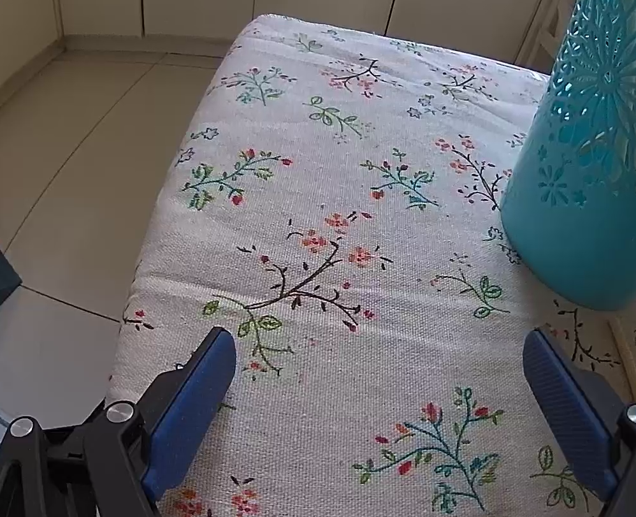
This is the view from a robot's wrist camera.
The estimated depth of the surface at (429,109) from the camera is 23.8 cm.
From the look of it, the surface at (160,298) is 14.0 cm from the camera.
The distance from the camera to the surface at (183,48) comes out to 103.6 cm.
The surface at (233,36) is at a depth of 99.1 cm.
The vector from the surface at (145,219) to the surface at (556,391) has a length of 73.5 cm.
